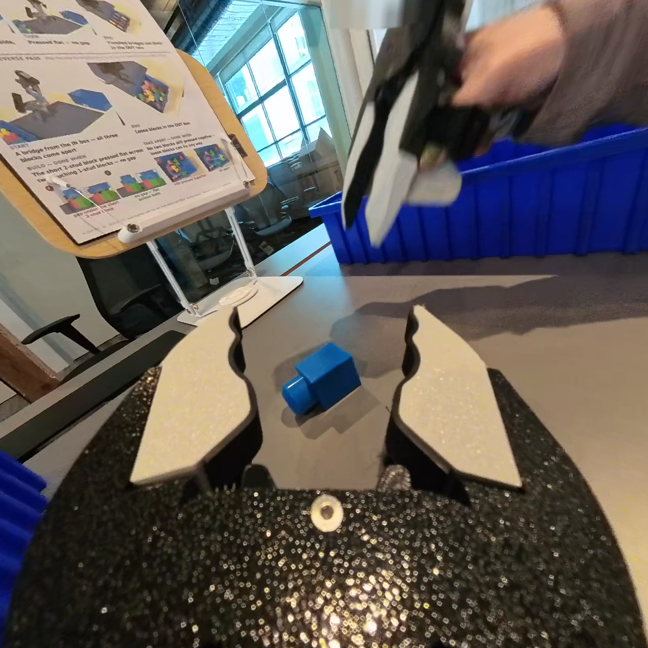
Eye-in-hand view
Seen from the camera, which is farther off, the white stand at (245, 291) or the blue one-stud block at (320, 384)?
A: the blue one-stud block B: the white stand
B
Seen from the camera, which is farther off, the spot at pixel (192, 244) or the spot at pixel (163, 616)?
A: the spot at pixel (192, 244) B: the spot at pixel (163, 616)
A
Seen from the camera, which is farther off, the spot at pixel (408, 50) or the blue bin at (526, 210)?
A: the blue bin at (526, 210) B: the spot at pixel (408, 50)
A
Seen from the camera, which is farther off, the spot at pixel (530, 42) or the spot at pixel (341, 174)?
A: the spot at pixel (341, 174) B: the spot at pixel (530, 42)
A
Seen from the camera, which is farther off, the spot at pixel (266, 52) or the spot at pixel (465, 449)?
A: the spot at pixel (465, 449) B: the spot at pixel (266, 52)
B
